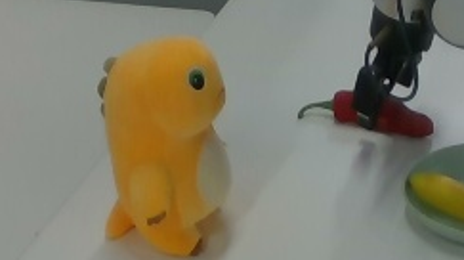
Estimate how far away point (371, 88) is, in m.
1.349
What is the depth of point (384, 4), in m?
1.290
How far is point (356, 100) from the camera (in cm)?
137.3
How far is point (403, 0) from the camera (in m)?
1.269
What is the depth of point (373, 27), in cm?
134.3
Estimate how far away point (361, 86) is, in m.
1.356
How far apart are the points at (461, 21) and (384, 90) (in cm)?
24.1
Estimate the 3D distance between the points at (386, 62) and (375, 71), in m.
0.026
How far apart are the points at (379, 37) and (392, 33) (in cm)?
2.2
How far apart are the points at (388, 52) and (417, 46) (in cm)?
3.3
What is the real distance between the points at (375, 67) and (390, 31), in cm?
4.7
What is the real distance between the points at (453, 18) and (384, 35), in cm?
19.0
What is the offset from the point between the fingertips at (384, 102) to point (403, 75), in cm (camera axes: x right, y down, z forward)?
2.6, -3.5, 1.2
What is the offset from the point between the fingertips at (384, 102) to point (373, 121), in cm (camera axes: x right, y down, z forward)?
-2.0, 2.9, -3.8
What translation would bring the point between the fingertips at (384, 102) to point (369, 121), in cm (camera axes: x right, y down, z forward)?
-2.5, 2.9, -4.0
